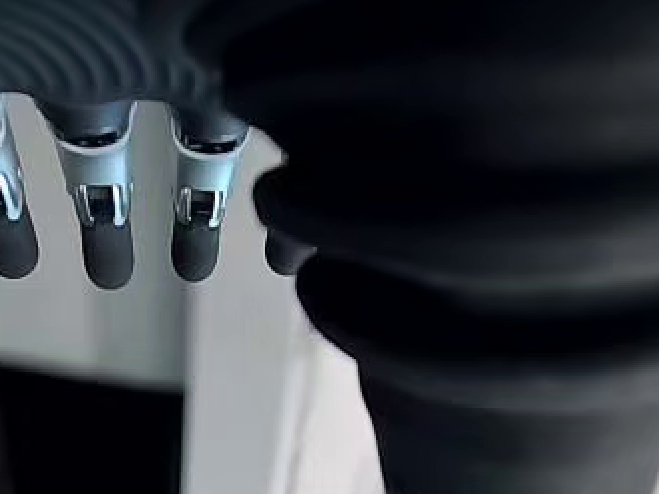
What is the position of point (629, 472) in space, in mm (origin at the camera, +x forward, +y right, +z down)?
(91, 43, 33)

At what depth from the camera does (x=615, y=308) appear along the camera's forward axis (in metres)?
0.077

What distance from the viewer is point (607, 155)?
64 millimetres

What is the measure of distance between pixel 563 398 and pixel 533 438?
11mm

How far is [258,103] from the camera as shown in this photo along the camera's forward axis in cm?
6.3

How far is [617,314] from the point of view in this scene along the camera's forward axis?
77mm

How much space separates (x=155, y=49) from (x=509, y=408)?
60 millimetres

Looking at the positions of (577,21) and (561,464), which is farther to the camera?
(561,464)

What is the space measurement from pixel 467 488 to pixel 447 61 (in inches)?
2.49

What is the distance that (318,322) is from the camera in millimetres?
85

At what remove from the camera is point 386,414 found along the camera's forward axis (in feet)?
0.308

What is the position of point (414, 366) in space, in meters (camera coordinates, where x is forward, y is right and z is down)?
(0.079, 0.011, 0.015)

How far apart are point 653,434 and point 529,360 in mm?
26

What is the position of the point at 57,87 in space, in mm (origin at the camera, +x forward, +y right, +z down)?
(69, -31, -18)

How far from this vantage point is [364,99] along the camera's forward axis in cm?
6.5

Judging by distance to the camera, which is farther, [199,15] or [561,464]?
[561,464]

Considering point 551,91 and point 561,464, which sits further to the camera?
point 561,464

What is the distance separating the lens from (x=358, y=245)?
0.238 feet

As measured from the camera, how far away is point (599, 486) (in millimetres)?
91

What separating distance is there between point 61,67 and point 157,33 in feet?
0.047

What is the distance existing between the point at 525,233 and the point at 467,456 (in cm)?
4.0
